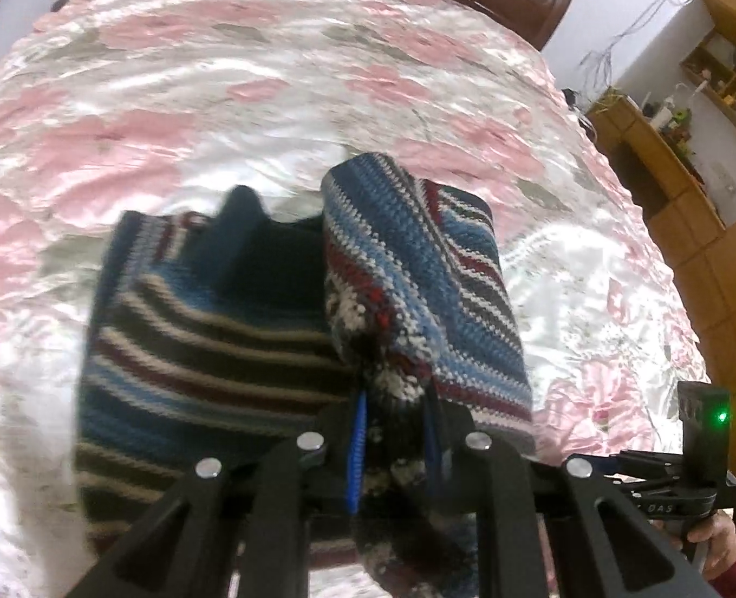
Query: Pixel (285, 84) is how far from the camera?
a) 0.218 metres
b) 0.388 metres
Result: b
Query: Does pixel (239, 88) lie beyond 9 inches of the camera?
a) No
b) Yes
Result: b
